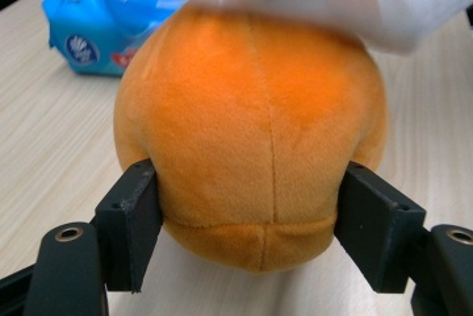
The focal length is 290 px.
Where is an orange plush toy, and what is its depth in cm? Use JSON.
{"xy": [251, 109], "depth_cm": 7.7}
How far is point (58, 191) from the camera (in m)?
0.201
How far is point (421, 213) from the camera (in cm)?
6.7
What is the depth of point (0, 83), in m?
0.298
